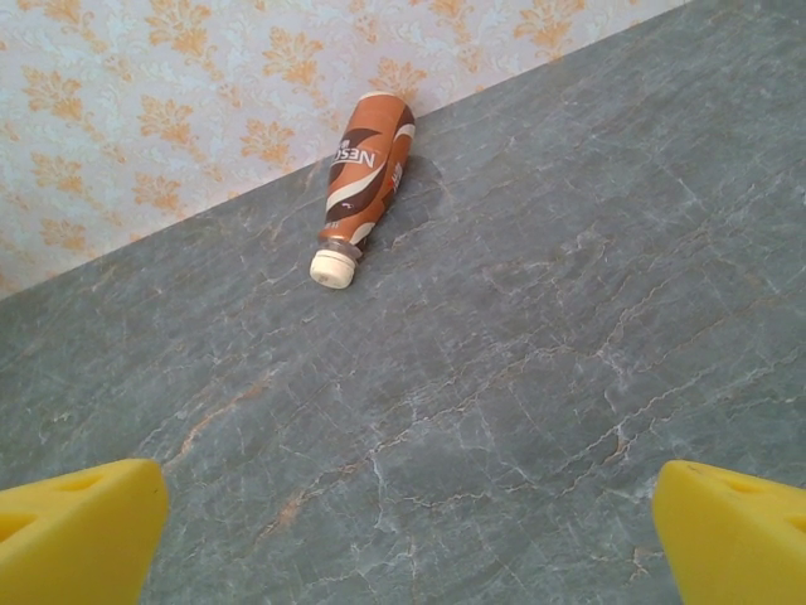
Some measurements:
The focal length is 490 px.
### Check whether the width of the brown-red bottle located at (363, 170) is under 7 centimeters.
yes

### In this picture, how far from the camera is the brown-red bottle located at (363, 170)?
The camera is 37.8 centimeters from the brown-red bottle located at (363, 170).

